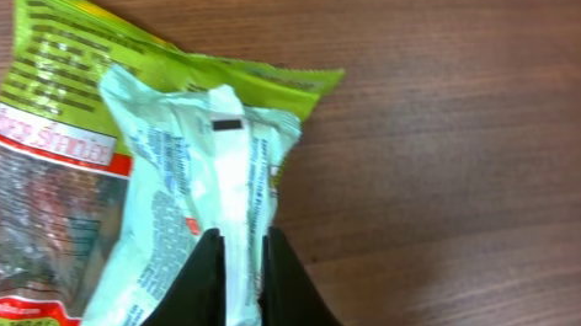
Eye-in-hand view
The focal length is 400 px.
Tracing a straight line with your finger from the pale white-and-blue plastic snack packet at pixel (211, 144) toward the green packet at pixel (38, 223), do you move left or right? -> left
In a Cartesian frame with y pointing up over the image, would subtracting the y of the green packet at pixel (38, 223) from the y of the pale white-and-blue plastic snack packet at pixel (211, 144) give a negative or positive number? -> positive
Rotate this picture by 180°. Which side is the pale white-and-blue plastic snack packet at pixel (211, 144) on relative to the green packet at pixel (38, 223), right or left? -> left
